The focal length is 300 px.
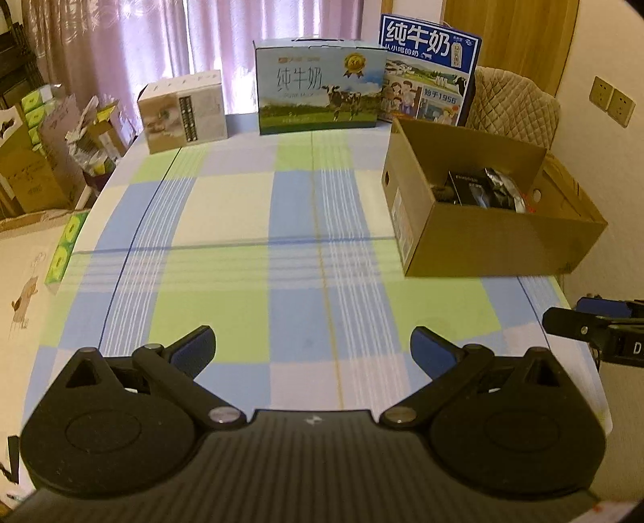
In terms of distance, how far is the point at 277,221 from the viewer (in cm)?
44.4

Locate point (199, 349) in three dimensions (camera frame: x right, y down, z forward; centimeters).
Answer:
(-4.9, 4.0, 11.9)

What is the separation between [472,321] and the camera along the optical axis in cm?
34.0

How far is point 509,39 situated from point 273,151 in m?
0.741

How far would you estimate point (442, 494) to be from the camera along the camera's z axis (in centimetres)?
3.6

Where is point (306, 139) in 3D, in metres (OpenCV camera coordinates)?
(-0.016, -0.252, 0.608)

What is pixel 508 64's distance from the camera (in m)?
0.598

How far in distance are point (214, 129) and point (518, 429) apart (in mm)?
666

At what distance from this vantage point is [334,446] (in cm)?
5.1

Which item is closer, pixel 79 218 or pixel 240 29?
pixel 79 218

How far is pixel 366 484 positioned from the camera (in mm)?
41

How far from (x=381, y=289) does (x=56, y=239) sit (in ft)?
3.474

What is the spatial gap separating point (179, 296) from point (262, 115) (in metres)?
0.419

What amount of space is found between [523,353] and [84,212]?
1.090m

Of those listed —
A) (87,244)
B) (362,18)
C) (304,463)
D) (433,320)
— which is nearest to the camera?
(304,463)

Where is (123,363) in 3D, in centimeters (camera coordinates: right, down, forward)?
(-6.4, 3.5, 8.2)

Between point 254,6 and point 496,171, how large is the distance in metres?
1.347

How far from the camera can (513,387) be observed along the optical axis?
0.062m

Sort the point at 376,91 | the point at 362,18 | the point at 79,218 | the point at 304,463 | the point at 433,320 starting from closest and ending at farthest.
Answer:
1. the point at 304,463
2. the point at 433,320
3. the point at 376,91
4. the point at 79,218
5. the point at 362,18

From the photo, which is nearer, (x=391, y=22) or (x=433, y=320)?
(x=433, y=320)

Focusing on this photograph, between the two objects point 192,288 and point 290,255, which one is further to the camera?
point 290,255

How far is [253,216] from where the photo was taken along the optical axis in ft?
1.479

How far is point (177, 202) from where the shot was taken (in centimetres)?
46.6
